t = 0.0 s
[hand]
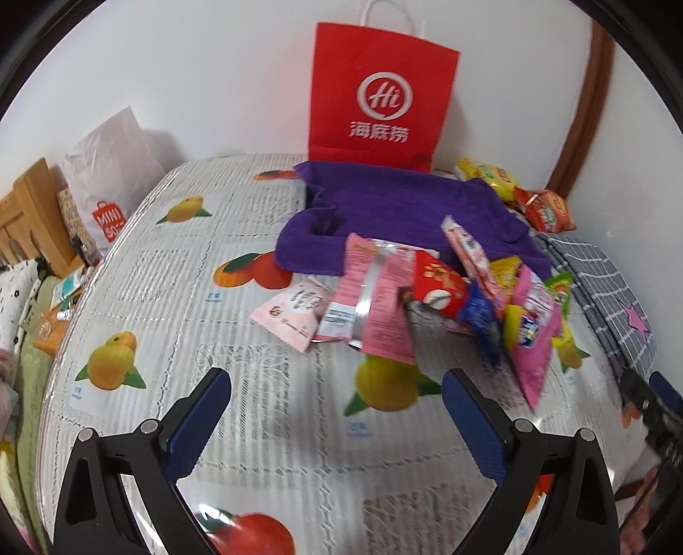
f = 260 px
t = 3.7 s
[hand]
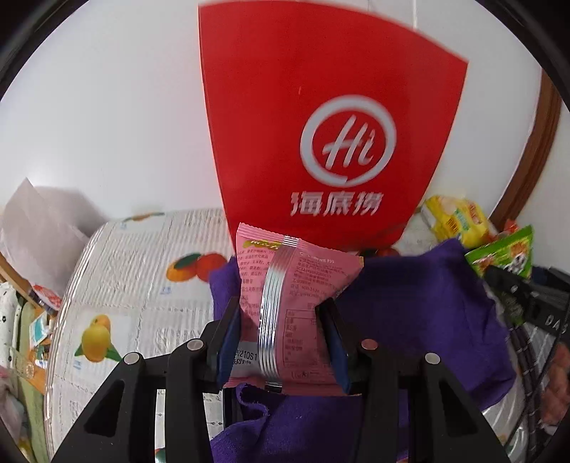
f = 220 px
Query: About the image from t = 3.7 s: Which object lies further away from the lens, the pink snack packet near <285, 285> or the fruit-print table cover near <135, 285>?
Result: the fruit-print table cover
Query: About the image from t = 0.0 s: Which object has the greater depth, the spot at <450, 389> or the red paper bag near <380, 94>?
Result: the red paper bag near <380, 94>
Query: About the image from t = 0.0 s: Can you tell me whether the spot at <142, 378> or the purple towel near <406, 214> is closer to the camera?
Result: the spot at <142, 378>
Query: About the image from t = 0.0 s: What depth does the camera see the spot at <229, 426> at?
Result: 15.5 cm
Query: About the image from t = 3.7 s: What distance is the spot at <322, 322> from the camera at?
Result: 9.6 cm
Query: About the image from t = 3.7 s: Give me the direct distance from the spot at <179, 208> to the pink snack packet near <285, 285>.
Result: 30.2 cm
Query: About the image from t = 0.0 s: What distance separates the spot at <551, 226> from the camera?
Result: 38.3 cm
